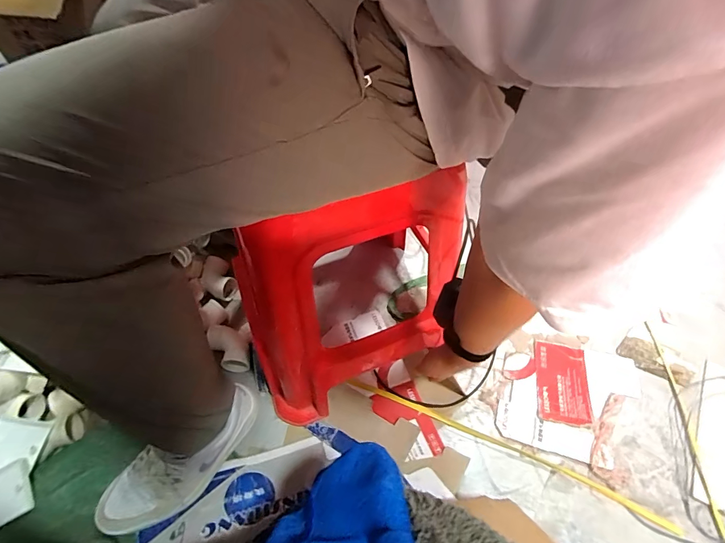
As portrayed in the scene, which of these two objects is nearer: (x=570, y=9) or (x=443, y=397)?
(x=570, y=9)

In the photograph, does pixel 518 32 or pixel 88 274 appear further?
pixel 88 274

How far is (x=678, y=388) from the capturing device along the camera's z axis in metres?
0.72

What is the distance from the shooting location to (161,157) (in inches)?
9.79

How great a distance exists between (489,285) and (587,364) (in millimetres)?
594

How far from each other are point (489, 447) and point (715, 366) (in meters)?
0.52

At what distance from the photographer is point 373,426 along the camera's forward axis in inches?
26.64

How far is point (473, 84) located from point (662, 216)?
18.0 cm

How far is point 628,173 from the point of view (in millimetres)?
152

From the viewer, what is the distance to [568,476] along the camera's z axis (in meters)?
0.62

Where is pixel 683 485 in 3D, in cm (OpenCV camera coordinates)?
(55.5, 37.1, 61.2)

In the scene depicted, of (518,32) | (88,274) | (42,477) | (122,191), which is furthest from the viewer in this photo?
(42,477)

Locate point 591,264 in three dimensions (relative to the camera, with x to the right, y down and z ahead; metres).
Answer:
(0.125, -0.003, 0.201)

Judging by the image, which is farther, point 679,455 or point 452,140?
point 679,455

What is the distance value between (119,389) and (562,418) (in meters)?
0.72

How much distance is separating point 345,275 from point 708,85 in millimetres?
825

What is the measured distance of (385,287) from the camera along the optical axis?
3.058 feet

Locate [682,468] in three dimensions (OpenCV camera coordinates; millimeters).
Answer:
(564, 348, 626)

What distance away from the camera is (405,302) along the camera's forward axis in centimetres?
87.0

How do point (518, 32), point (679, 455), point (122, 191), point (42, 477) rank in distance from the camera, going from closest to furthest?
point (518, 32) < point (122, 191) < point (42, 477) < point (679, 455)

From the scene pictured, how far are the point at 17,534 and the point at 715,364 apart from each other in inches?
49.59

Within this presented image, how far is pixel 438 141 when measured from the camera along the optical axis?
31.8 centimetres

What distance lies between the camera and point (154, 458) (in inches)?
20.06
